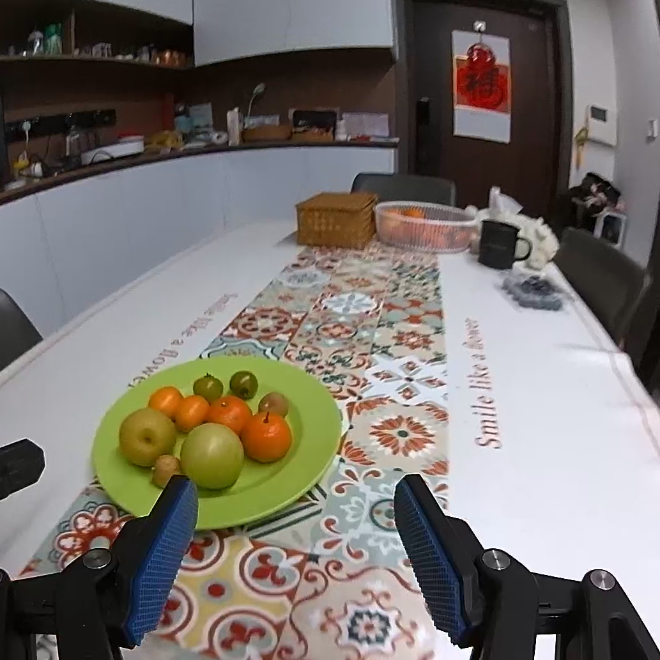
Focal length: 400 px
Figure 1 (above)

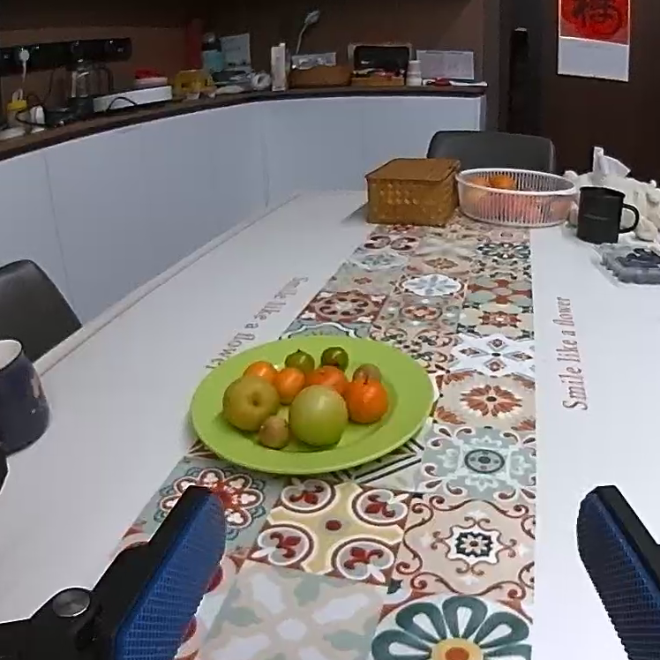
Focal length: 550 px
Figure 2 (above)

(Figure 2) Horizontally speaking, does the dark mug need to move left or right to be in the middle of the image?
Right

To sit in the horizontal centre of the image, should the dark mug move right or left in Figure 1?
Left

